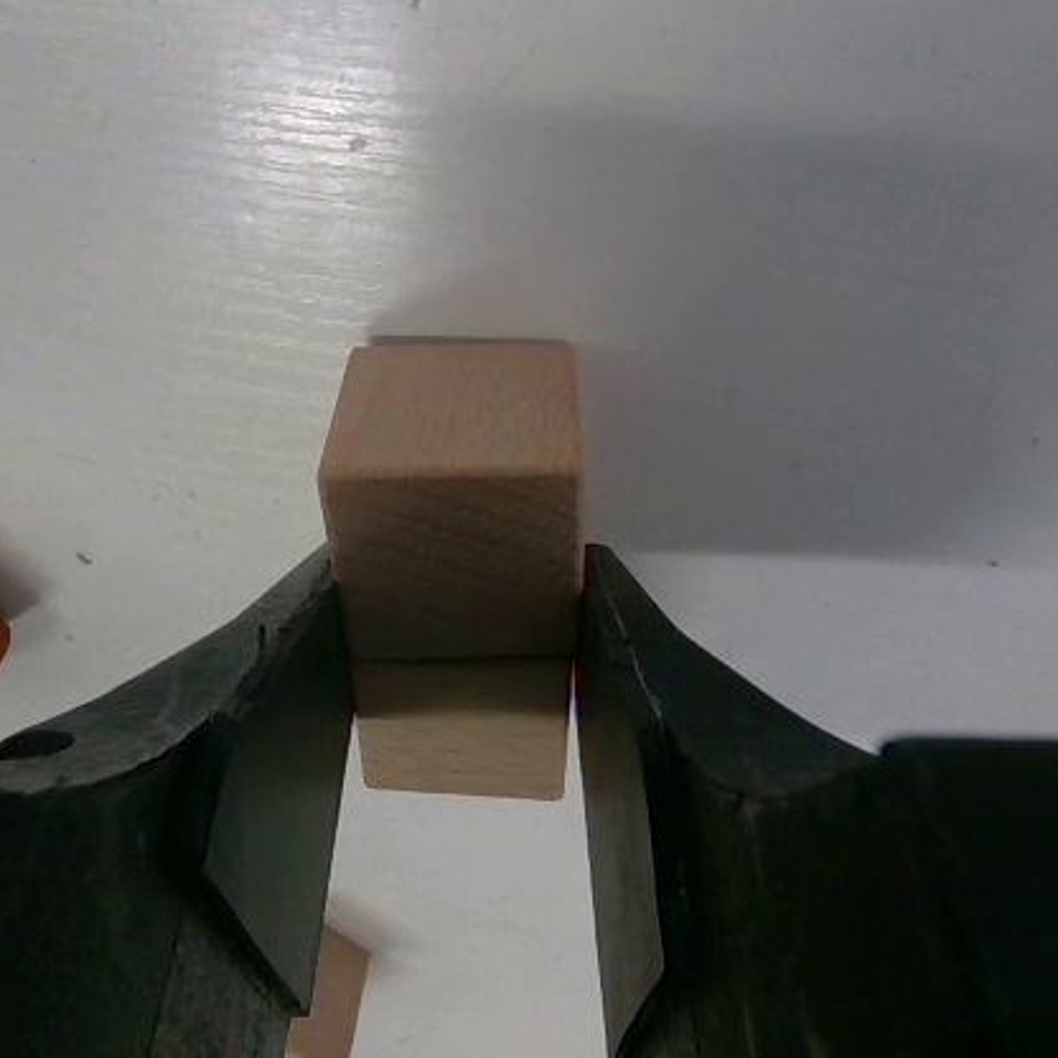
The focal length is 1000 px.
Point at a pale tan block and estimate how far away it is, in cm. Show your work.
Position in the image: (446, 726)
Endpoints: (359, 729), (565, 729)
Apparent size = 565 - 359 = 206 px
Actual size ~ 2.8 cm
Depth = focal length * actual size / apparent size = 1000 * 2.8 / 206 = 13.6 cm
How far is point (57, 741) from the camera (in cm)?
7.6
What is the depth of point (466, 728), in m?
0.14
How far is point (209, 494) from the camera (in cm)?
15.9
